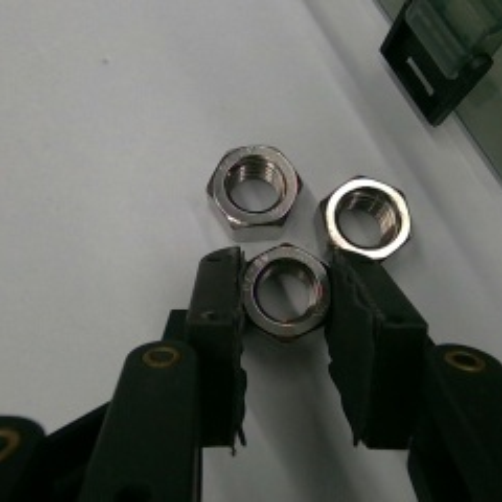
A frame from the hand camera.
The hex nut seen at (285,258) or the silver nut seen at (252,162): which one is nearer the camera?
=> the hex nut
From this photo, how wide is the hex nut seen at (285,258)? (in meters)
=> 0.018 metres
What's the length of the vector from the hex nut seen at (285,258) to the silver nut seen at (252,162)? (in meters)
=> 0.032 metres
